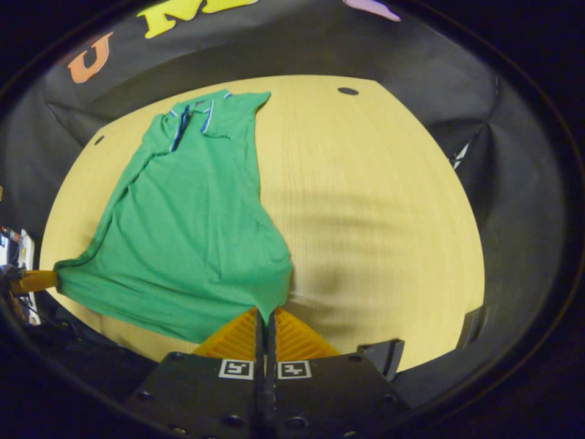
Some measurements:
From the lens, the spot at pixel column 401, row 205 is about 23 cm away.
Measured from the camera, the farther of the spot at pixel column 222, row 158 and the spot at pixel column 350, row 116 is the spot at pixel column 350, row 116.
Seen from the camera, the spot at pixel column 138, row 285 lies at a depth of 18 cm.
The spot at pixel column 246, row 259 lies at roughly 20 cm from the camera.
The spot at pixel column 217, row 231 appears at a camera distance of 21 cm.
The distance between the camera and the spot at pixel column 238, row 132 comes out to 31 cm.
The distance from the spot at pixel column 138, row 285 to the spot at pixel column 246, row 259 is 14 cm.
